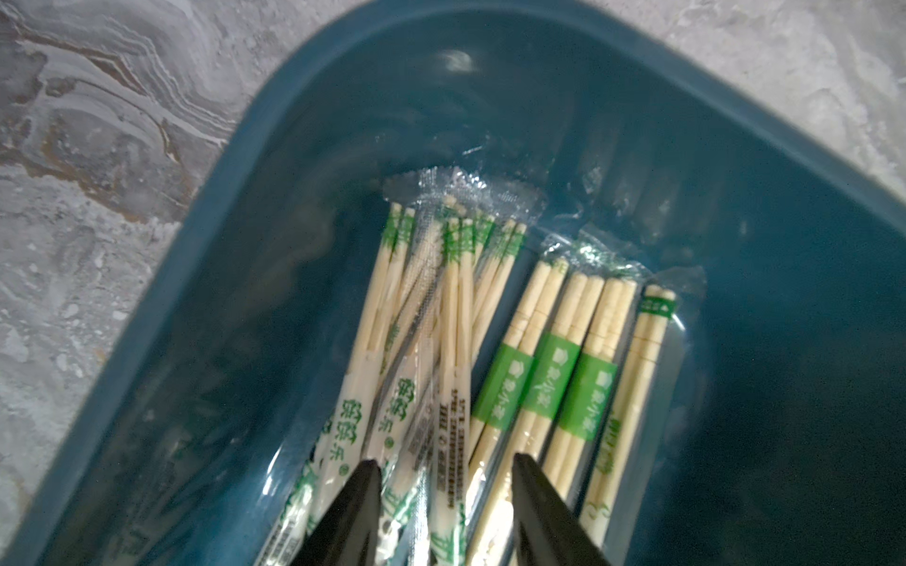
Measured sideways from the fingers, the position of the shallow dark teal plastic tray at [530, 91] is 1.9 cm to the right.
To be level with the shallow dark teal plastic tray, the gripper must still advance 2.1 cm.
